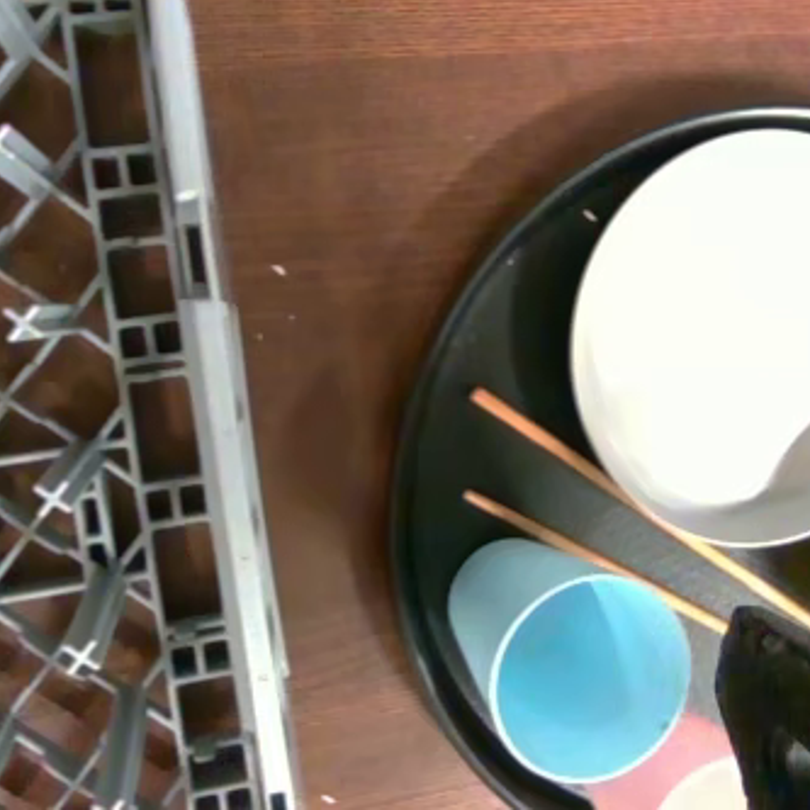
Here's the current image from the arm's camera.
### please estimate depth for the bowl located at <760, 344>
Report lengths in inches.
Looks like 14.6 inches.

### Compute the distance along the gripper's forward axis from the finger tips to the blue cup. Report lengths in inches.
Approximately 6.8 inches.

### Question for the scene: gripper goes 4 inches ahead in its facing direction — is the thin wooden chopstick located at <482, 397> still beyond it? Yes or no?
yes

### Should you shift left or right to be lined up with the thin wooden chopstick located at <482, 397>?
I'd say right.

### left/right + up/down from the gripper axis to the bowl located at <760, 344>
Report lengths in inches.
The in-plane displacement from the gripper axis to the bowl located at <760, 344> amounts to 7.7 inches to the right and 3.1 inches down.

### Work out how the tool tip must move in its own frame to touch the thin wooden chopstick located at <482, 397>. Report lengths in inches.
It's 2.4 inches to the right, 3.5 inches down and 9.3 inches forward.

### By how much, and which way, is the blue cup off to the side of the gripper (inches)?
From here, 3.7 inches to the right.

